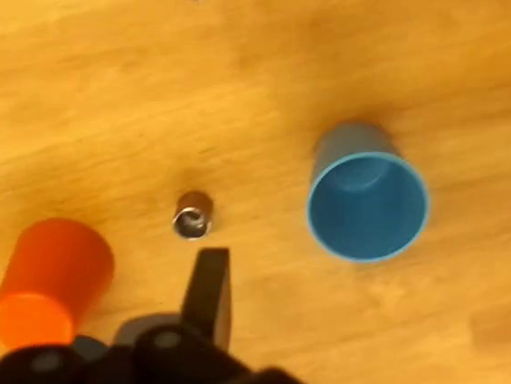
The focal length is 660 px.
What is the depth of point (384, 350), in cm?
56.5
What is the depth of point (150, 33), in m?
0.442
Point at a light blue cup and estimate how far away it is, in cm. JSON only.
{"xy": [366, 192], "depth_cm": 48.6}
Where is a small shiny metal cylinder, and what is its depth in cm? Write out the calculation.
Pixel: (193, 207)
Opposite edges: (193, 191), (193, 239)
Span in the image = 239 - 191 = 48 px
Real span ≈ 3.5 cm
Distance from the camera = focal length · real span / span in the image = 660 · 3.5 / 48 = 48.1 cm
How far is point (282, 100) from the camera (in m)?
0.463
